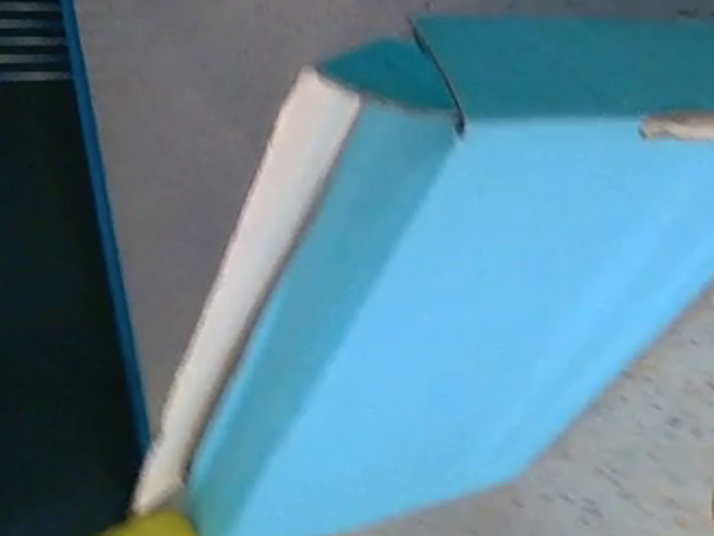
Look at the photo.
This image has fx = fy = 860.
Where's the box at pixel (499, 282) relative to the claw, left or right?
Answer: Right.
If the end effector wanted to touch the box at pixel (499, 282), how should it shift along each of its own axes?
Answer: Right: 39 millimeters / down: 43 millimeters / forward: 100 millimeters.
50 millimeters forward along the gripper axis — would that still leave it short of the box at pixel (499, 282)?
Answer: Yep.
